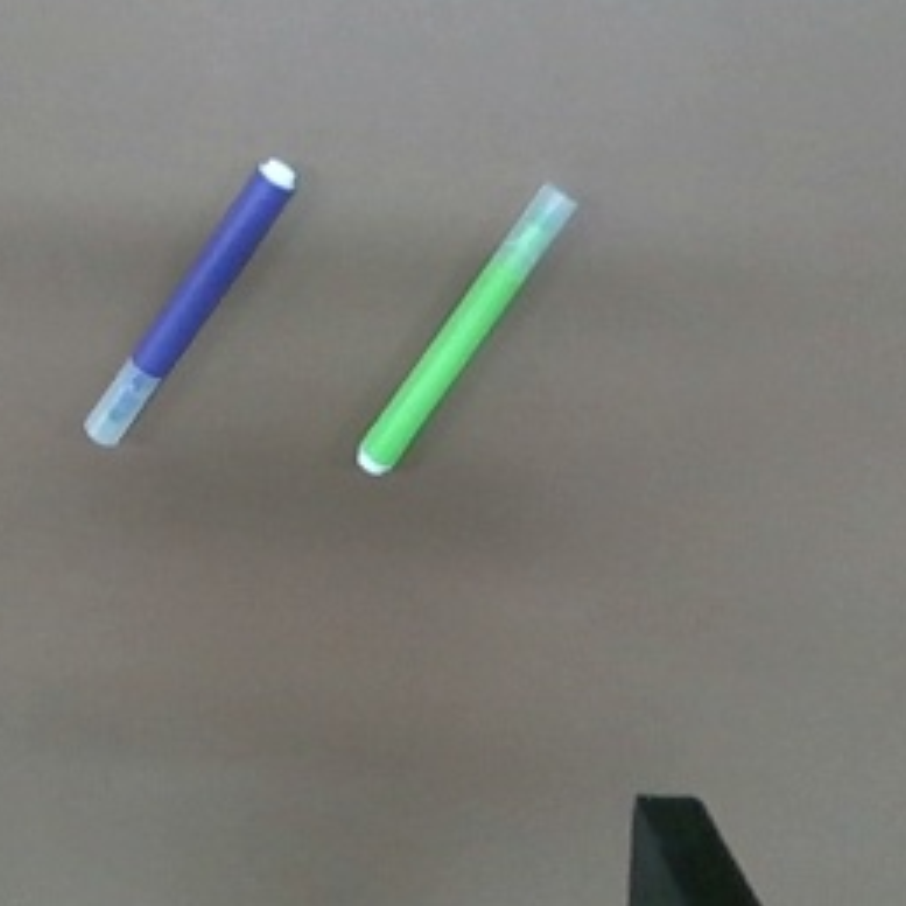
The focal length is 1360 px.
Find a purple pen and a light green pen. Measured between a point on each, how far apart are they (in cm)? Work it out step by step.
Purple pen: pixel (260, 201), depth ≈ 51.5 cm
Light green pen: pixel (547, 211), depth ≈ 51.1 cm
Offset in the image plane ≈ 10.8 cm
Depth offset = 51.5 - 51.1 = 0.4 cm
Distance = sqrt(offset in the image plane^2 + depth offset^2) = sqrt(10.8^2 + 0.4^2) = 10.8 cm
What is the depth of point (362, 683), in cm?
57.2
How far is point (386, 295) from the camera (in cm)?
52.9
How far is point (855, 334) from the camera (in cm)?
52.4
